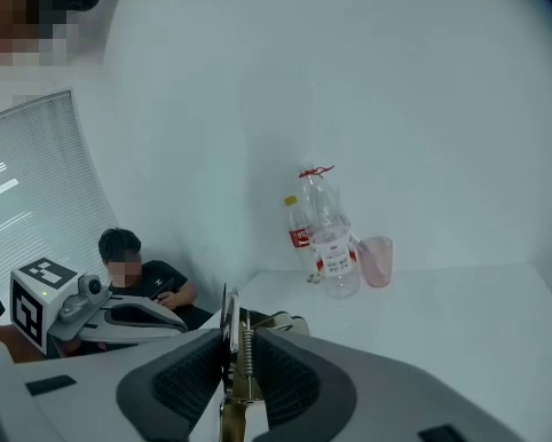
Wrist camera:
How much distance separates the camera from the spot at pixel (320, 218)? 35.7 centimetres
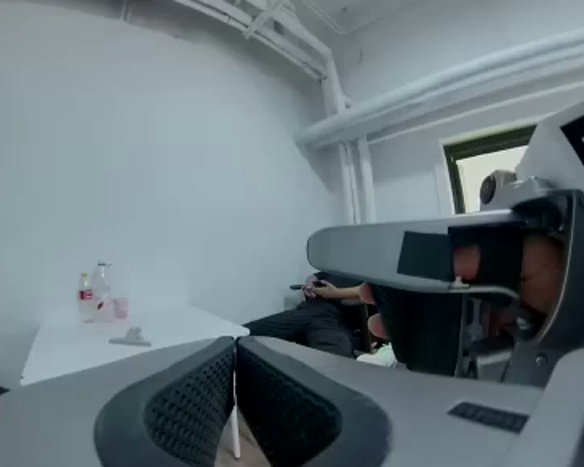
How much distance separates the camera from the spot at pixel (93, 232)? 94.9 centimetres
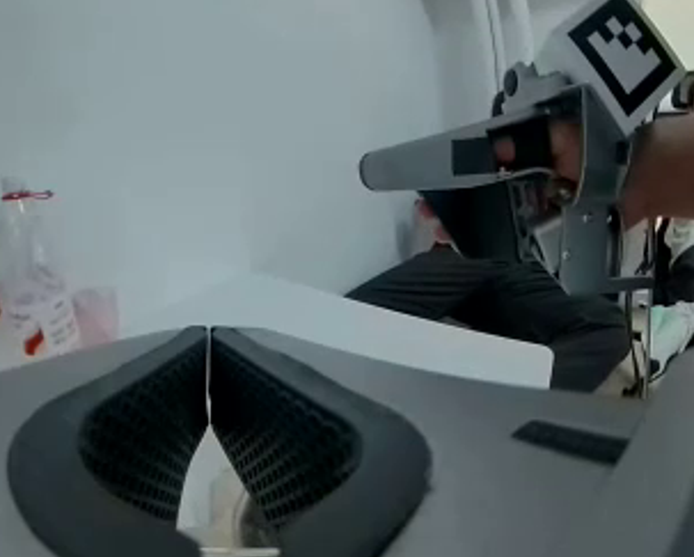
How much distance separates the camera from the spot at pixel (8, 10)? 21.4 centimetres
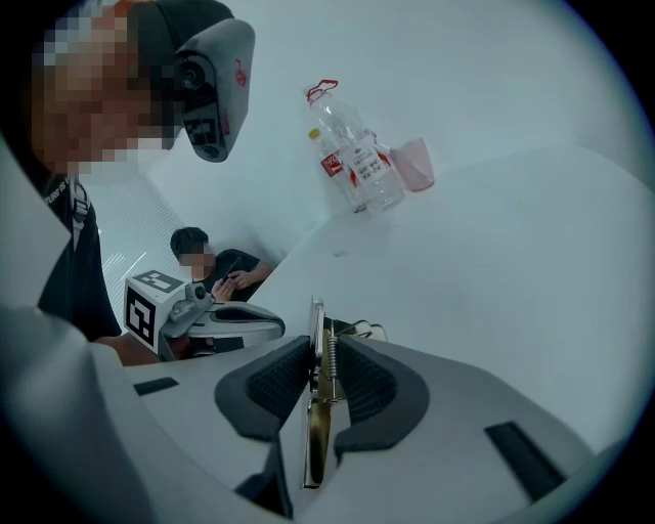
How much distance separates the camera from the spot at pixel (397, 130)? 31.6 centimetres
